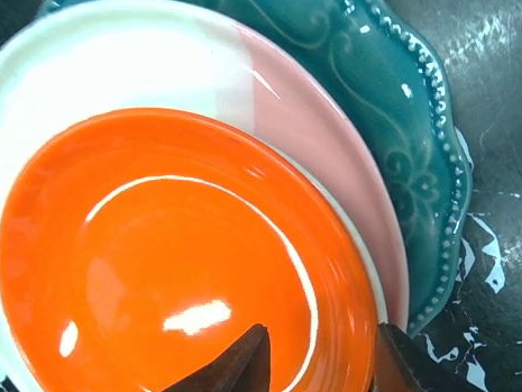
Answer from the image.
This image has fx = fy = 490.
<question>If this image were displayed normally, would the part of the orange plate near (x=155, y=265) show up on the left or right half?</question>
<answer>Left</answer>
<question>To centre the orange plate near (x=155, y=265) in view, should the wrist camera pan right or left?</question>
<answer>Left</answer>
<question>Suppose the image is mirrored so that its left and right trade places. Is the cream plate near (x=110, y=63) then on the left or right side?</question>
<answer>Right</answer>
